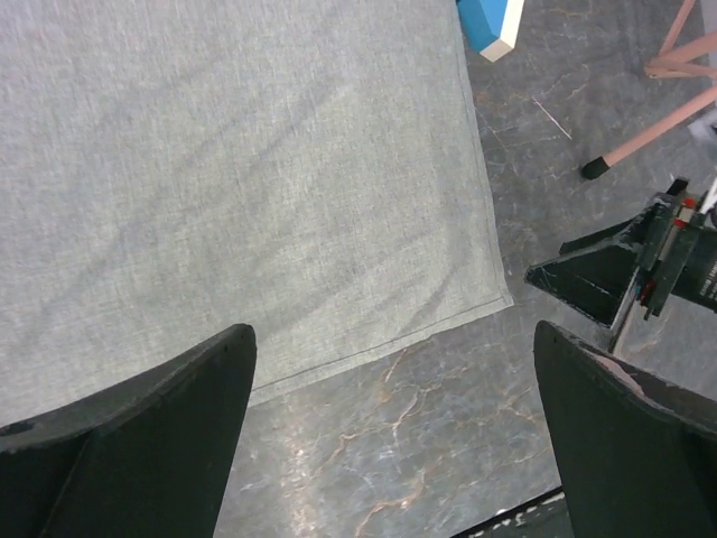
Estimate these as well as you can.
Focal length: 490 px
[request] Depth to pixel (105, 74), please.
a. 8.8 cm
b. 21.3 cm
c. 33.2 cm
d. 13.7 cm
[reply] c.
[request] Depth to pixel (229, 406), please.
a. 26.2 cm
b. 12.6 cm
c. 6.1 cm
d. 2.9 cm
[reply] b.
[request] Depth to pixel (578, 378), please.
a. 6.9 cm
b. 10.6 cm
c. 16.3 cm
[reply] b.
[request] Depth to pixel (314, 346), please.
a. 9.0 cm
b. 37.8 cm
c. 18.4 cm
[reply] b.
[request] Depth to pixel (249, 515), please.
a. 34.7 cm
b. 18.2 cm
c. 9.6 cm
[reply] a.
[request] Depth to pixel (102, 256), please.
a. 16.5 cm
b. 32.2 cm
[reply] b.
